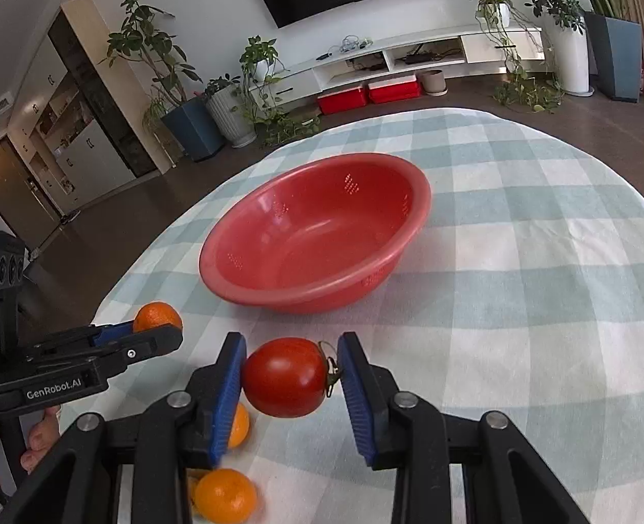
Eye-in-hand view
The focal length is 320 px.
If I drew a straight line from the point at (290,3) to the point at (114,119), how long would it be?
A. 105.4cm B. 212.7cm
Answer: B. 212.7cm
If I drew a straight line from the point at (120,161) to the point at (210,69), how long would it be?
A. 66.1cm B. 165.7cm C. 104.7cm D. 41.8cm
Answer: B. 165.7cm
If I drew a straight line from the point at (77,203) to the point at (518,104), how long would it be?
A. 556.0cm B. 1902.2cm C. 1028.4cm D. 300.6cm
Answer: A. 556.0cm
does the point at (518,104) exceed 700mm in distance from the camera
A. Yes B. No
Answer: A. Yes
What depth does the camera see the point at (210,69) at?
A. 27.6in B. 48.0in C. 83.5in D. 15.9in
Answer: C. 83.5in
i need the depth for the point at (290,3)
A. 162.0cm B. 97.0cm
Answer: A. 162.0cm
